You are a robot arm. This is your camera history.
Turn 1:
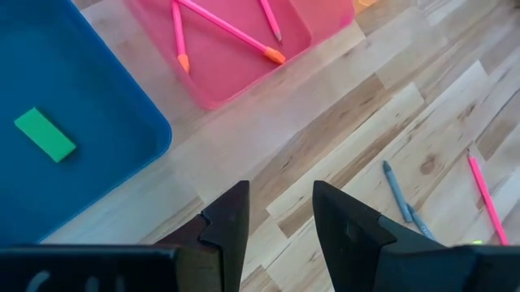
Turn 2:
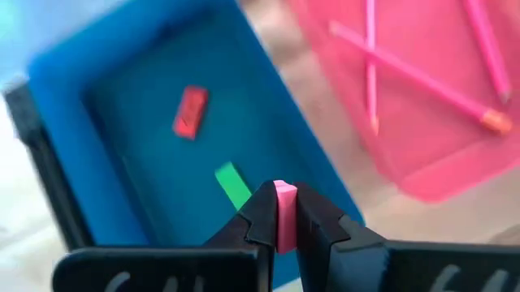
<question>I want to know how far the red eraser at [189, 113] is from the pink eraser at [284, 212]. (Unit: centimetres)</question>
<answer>19.7cm.</answer>
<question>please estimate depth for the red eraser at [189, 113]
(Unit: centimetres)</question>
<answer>25.9cm.</answer>
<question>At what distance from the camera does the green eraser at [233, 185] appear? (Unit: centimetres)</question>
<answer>25.3cm.</answer>
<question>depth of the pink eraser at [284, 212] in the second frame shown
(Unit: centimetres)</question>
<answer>8.8cm.</answer>
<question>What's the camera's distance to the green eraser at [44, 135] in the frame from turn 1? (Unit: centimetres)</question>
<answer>22.4cm.</answer>
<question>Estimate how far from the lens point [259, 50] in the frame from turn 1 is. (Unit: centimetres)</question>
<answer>29.4cm.</answer>
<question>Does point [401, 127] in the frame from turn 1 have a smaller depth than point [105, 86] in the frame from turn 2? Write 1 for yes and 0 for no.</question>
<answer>0</answer>
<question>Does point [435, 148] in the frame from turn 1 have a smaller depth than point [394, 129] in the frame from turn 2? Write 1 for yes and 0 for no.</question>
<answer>0</answer>
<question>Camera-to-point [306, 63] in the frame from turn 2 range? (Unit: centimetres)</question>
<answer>25.7cm.</answer>
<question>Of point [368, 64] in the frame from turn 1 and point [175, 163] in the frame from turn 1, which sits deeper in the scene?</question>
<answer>Point [368, 64] in the frame from turn 1.</answer>
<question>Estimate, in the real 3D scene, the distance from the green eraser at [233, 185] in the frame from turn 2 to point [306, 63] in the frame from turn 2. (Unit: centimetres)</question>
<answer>13.9cm.</answer>
